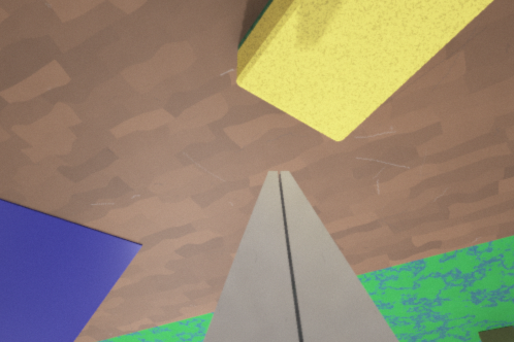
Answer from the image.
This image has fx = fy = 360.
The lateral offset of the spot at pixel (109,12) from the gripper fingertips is 7.9 cm left.
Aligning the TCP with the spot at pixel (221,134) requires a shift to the left.
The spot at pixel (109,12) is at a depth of 17.5 cm.
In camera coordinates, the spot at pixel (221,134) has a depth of 22.2 cm.
